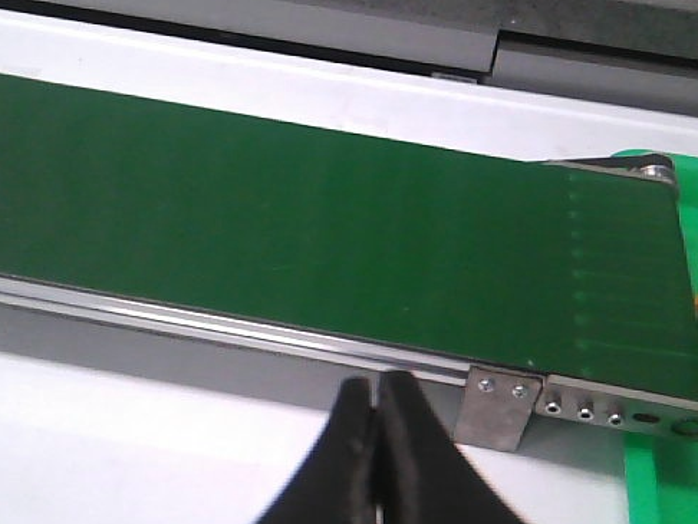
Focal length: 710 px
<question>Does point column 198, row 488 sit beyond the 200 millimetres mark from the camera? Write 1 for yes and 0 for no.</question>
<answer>1</answer>
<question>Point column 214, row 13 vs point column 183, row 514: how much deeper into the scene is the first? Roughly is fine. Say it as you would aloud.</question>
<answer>two hundred forty-five millimetres</answer>
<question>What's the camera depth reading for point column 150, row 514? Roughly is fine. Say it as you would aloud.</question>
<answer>three hundred forty-five millimetres</answer>
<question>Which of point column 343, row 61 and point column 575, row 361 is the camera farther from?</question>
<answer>point column 343, row 61</answer>
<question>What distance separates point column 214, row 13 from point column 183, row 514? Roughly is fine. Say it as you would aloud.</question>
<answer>four hundred eleven millimetres</answer>
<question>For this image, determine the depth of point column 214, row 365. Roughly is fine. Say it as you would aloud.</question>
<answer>four hundred one millimetres</answer>
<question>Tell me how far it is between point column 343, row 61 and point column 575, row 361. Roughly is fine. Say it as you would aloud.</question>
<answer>three hundred seventy millimetres</answer>
